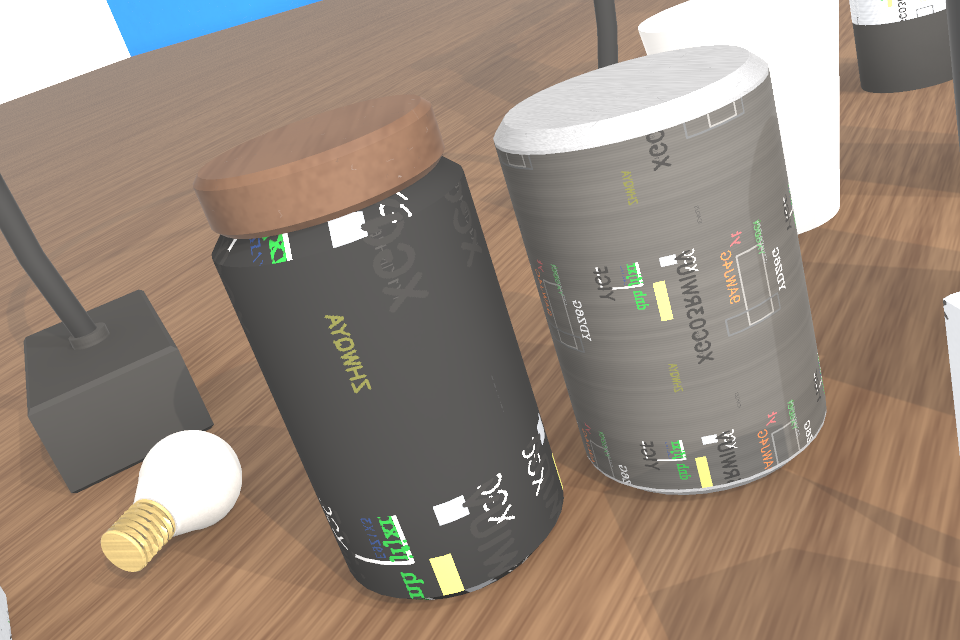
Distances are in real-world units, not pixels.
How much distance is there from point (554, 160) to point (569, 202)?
11mm

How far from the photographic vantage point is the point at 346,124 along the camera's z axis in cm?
22.8

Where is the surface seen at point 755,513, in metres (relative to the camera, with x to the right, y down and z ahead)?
(0.073, 0.051, 0.249)

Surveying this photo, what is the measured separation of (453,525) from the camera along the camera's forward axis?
0.238m

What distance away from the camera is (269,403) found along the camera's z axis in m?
0.406

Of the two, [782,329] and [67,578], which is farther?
[67,578]

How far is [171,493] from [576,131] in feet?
0.588

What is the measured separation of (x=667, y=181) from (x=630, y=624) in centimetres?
10.7

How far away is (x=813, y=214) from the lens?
0.399 m

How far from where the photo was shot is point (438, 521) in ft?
0.778

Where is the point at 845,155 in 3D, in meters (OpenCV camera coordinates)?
(0.184, -0.083, 0.471)

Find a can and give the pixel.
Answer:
[669,266]

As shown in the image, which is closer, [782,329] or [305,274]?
[305,274]

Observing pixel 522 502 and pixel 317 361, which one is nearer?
pixel 317 361

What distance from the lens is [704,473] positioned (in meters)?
0.255

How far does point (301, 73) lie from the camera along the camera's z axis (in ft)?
5.328

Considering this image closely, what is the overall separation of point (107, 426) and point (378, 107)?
213mm

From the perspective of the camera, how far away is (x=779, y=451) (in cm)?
25.5
